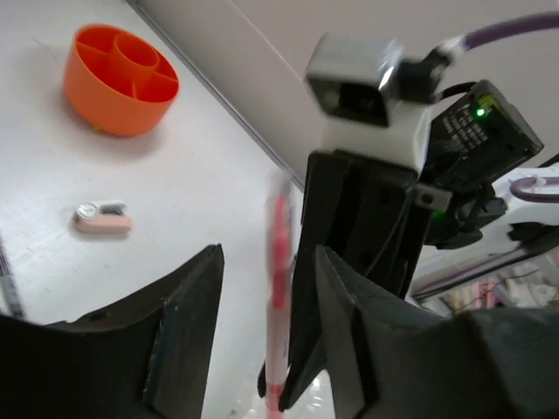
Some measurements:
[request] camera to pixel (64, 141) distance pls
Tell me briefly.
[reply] Looks like 46.6 centimeters.
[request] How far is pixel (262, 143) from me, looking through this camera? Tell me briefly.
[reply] 78.5 centimeters from the camera.
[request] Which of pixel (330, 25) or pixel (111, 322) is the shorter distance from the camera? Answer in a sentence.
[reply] Pixel (111, 322) is nearer.
